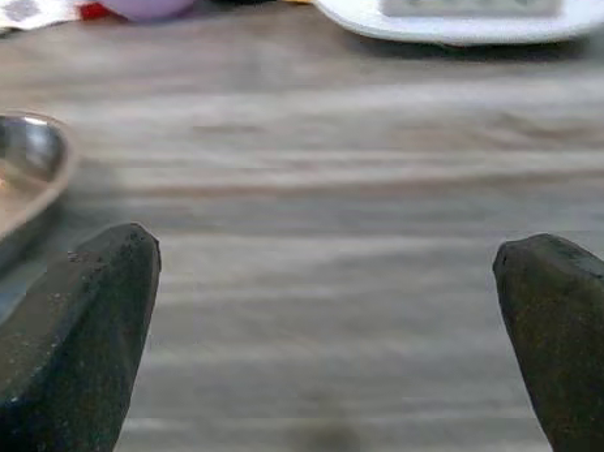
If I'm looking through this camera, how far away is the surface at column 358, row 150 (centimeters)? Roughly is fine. Maybe 29 centimeters.
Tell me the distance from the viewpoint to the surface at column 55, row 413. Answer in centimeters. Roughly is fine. It's roughly 6 centimeters from the lens.
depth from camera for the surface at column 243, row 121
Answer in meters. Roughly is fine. It's about 0.33 meters away.
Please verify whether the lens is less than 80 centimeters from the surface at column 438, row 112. yes
